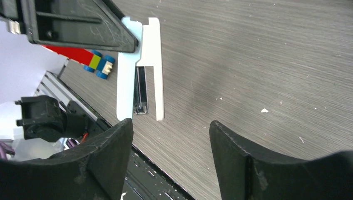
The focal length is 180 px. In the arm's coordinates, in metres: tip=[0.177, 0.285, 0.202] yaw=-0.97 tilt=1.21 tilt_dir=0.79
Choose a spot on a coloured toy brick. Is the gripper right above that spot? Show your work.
Coloured toy brick: at (89, 58)
Going straight down, the gripper lands at: (222, 140)
Gap right in the picture: about -0.274 m
Gap up in the picture: about 0.193 m
Picture right, in the arm's axes = (cos(yaw), sin(yaw)) = (cos(-0.97), sin(-0.97)) = (0.565, -0.825)
Picture up, in the arm's axes = (-sin(yaw), cos(yaw)) = (0.825, 0.565)
Move = gap right * picture right + gap up * picture up = -0.274 * (0.565, -0.825) + 0.193 * (0.825, 0.565) = (0.004, 0.335) m
Target = tip + move = (0.177, 0.285) + (0.004, 0.335) = (0.181, 0.620) m
Distance to move = sqrt(0.004^2 + 0.335^2) = 0.335 m
Lined up (within 0.02 m)? 0.335 >= 0.02, so no
